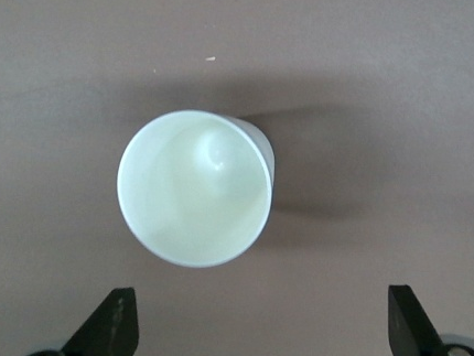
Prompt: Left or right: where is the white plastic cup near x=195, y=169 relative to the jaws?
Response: Left, no doubt.

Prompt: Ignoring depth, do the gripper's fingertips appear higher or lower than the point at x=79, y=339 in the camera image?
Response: The gripper's fingertips are higher in the camera image.

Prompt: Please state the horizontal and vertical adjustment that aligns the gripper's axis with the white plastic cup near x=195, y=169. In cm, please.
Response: Move the gripper 5.0 cm to the left and 2.5 cm up.

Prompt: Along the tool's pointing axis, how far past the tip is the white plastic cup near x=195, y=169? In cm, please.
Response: That'd be 12.0 cm.

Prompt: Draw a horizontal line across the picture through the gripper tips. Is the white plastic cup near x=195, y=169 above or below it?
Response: The white plastic cup near x=195, y=169 appears above the gripper tips in the picture.

